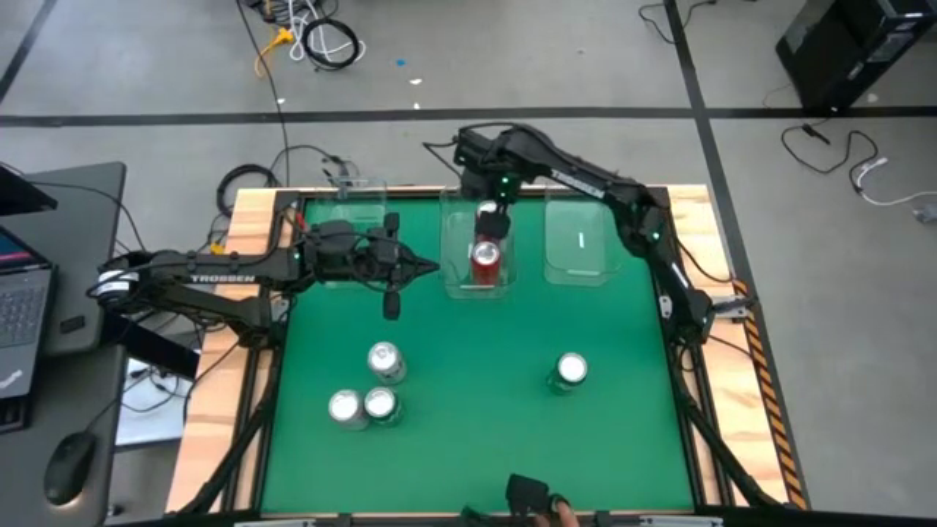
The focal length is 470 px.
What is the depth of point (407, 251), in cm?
82.5
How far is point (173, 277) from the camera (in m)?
0.685
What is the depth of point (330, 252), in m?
0.719
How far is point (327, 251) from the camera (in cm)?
71.5
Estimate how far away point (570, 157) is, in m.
0.751
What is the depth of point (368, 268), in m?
0.787
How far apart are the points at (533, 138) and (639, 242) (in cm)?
24.1
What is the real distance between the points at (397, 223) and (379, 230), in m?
0.064
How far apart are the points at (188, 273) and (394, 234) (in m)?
0.331
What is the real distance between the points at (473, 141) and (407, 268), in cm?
24.8
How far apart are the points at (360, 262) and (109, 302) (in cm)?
36.8
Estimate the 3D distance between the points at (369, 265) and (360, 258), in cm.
2.8
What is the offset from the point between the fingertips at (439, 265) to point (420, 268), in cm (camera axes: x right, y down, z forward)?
-3.3, 0.5, -2.1
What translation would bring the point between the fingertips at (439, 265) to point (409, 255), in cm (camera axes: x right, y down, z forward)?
-5.3, -1.8, -2.6
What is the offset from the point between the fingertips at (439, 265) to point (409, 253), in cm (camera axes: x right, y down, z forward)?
-5.3, -2.1, -2.5
